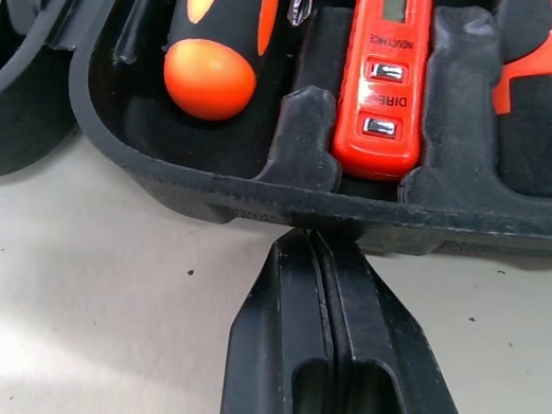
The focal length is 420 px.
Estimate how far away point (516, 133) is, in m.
0.087
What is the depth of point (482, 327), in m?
0.097
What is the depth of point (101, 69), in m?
0.091
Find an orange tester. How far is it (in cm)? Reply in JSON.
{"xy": [387, 66], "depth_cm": 9.2}
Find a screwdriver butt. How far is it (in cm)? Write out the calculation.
Location: (211, 77)
Opposite edges: (164, 79), (255, 79)
Apparent size = 255 − 164 = 91 px
Real size ≈ 2.1 cm
Distance from the camera = focal length × real size / apparent size = 420 × 2.1 / 91 = 9.7 cm
